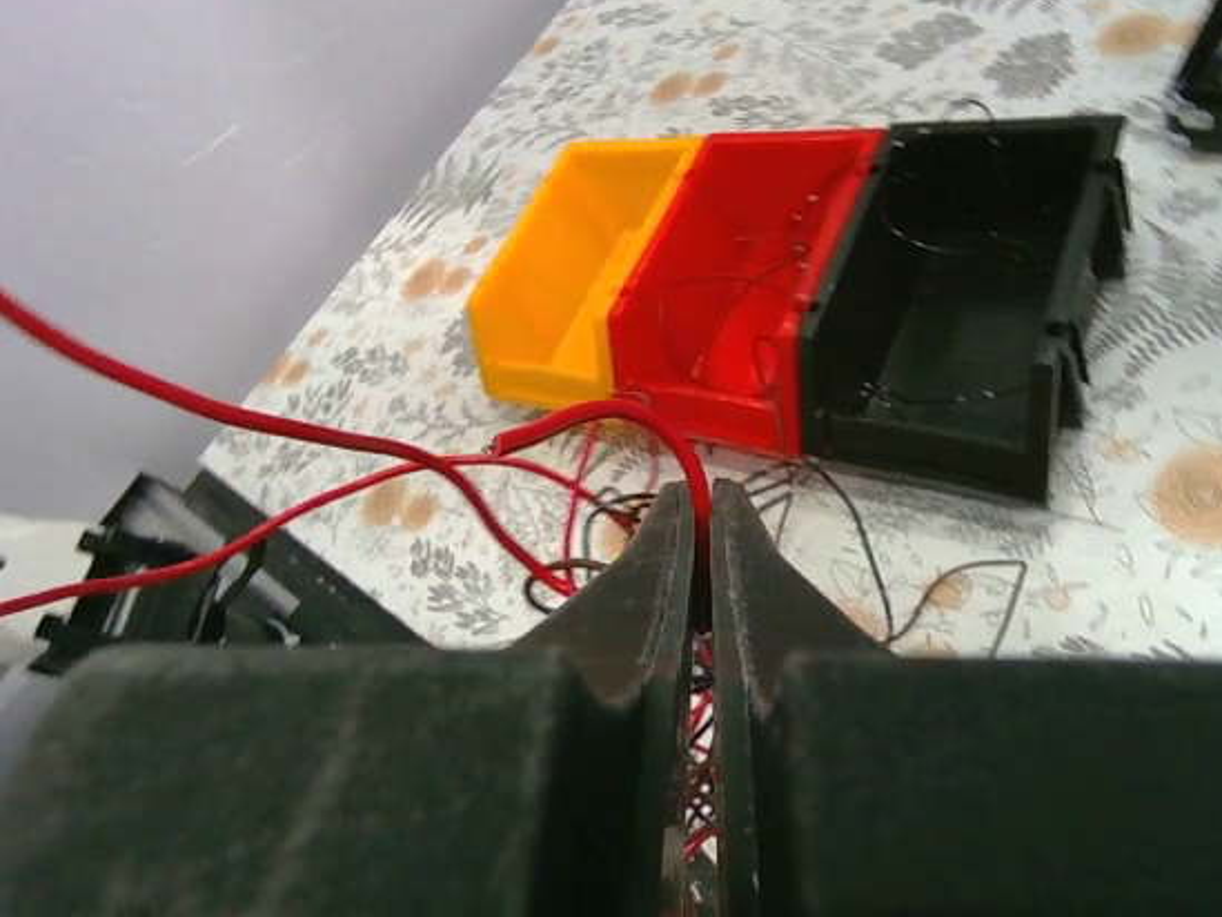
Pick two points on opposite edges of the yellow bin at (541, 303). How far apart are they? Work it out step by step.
Actual size ≈ 18.2 cm
Endpoints: (521, 401), (613, 141)
Size in pixels = √((613 − 521)² + (401 − 141)²) = 276 px
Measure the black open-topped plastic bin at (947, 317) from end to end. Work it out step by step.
Actual size ≈ 17.8 cm
Endpoints: (920, 478), (1004, 123)
Size in pixels = √((1004 − 920)² + (478 − 123)²) = 365 px
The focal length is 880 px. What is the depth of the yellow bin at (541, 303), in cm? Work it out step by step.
Depth = focal length × actual size ÷ size in pixels = 880 × 18.2 ÷ 276 = 58.0 cm
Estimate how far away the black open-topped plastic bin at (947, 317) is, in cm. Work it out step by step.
Depth = focal length × actual size ÷ size in pixels = 880 × 17.8 ÷ 365 = 42.9 cm
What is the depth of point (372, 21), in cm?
83.1
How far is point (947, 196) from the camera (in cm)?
47.1
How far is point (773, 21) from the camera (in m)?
0.722
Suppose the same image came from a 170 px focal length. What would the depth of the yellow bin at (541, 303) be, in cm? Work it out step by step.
Depth = focal length × actual size ÷ size in pixels = 170 × 18.2 ÷ 276 = 11.2 cm
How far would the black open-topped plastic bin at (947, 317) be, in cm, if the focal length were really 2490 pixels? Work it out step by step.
Depth = focal length × actual size ÷ size in pixels = 2490 × 17.8 ÷ 365 = 121.4 cm
